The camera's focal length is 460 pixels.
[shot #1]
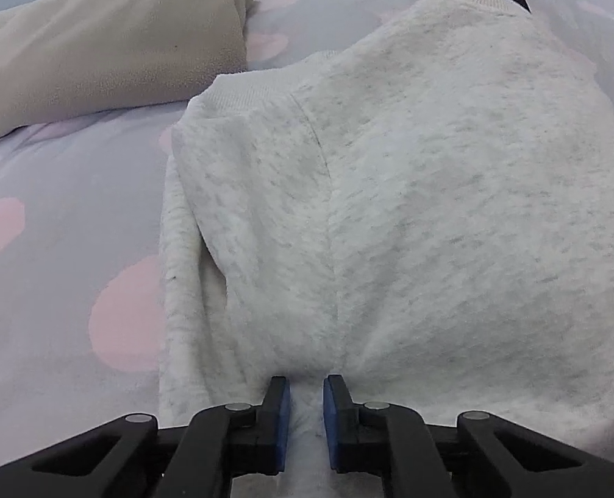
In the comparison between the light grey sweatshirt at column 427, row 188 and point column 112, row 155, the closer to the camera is the light grey sweatshirt at column 427, row 188.
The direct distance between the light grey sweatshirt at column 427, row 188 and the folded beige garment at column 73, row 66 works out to 329 mm.
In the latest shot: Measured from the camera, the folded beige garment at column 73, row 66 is 332 mm away.
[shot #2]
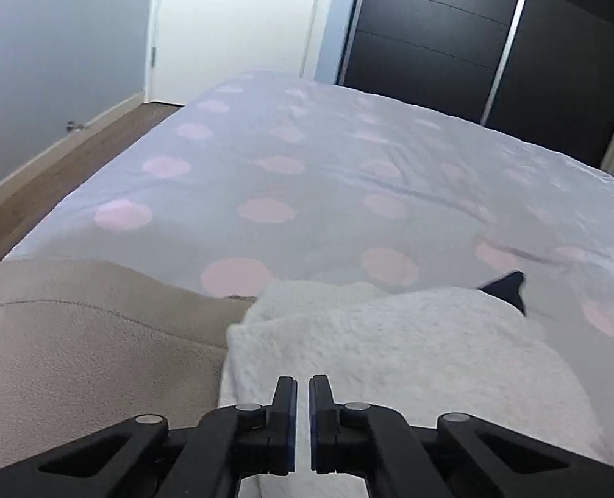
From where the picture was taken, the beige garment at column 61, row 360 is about 233 mm away.
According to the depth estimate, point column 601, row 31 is 1750 mm from the camera.
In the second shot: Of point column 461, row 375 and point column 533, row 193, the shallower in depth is point column 461, row 375.
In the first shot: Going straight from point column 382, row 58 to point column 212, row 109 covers 90 mm.
